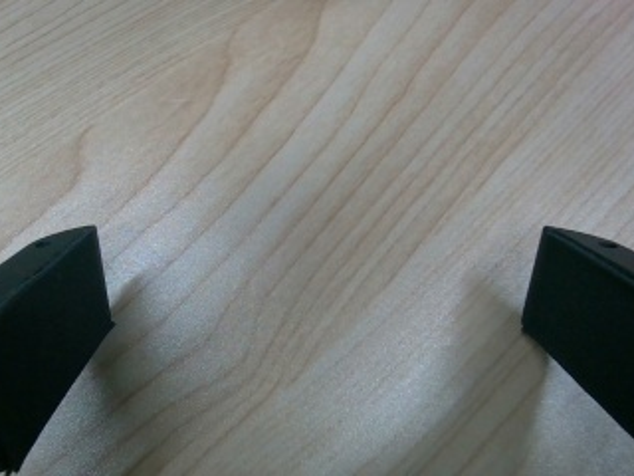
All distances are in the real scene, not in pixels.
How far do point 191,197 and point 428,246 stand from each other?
6.1 cm

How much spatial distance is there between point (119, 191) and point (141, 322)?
0.116 ft

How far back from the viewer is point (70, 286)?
0.228 feet

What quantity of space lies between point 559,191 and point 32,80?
0.150 m

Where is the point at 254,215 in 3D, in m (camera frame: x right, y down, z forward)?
(-0.016, -0.006, 0.107)

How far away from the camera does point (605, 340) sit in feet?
0.242

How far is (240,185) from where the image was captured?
0.362ft

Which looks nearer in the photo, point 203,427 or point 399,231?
point 203,427

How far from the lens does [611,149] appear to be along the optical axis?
12.3 cm

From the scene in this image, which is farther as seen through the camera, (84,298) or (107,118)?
(107,118)

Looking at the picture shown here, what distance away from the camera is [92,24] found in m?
0.129

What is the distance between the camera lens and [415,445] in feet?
0.293

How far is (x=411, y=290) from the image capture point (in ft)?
0.336

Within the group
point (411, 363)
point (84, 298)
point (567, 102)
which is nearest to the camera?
point (84, 298)

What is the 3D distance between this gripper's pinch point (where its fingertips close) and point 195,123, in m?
0.051

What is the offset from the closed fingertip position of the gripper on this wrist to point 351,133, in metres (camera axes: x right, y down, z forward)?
(0.010, -0.036, 0.005)

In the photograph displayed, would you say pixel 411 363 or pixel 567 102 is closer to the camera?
pixel 411 363

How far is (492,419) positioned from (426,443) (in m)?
0.015

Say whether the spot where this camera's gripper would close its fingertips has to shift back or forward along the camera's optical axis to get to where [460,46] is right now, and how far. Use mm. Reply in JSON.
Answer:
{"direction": "forward", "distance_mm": 21}

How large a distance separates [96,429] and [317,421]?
4.6cm

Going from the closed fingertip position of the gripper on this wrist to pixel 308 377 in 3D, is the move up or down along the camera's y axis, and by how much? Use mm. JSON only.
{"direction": "down", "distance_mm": 23}

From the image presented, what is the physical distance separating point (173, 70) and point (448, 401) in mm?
114

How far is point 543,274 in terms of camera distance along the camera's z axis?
8.5 cm

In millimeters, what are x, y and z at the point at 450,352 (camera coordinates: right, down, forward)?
(29, 25, 97)

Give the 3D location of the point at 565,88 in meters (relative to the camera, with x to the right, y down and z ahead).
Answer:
(0.072, -0.044, 0.131)

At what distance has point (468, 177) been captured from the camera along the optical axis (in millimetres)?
116

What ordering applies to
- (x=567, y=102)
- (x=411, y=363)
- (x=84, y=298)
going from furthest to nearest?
(x=567, y=102)
(x=411, y=363)
(x=84, y=298)
